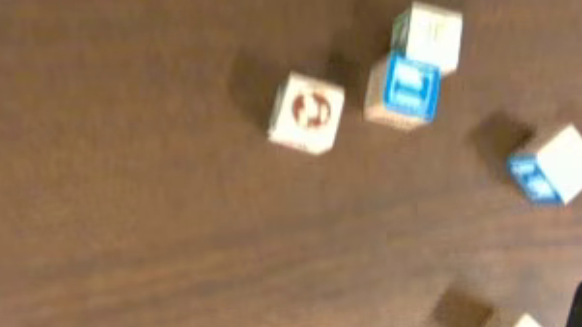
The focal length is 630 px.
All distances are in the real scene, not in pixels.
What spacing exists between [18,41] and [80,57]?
0.03 meters

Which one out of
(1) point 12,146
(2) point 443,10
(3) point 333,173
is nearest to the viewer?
(1) point 12,146

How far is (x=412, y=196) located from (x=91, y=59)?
195mm

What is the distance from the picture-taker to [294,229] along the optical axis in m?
0.35

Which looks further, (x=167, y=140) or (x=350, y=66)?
(x=350, y=66)

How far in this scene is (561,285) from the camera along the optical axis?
378mm

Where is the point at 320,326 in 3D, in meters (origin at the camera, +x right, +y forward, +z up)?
(0.015, 0.345, -0.086)

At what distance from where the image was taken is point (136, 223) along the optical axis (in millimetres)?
330

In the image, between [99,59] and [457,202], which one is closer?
[99,59]

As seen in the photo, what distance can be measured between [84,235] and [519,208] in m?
0.25

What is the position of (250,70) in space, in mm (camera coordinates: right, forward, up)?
(-23, 352, 53)

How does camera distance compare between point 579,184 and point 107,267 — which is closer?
point 107,267

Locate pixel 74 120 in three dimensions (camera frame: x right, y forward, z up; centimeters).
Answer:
(-11.5, 32.8, 2.3)

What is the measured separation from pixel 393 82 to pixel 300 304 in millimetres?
128

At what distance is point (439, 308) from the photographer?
36.1 centimetres

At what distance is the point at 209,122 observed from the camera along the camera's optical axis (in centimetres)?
34.3

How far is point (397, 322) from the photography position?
0.35 m

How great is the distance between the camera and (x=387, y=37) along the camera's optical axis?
1.221 ft

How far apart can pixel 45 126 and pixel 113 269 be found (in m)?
0.08

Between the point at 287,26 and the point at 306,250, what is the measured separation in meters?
0.13

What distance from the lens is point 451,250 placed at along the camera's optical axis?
0.37 meters

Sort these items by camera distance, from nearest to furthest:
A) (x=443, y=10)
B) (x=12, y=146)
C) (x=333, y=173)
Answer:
(x=12, y=146) < (x=333, y=173) < (x=443, y=10)

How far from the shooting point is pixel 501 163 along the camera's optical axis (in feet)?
1.24
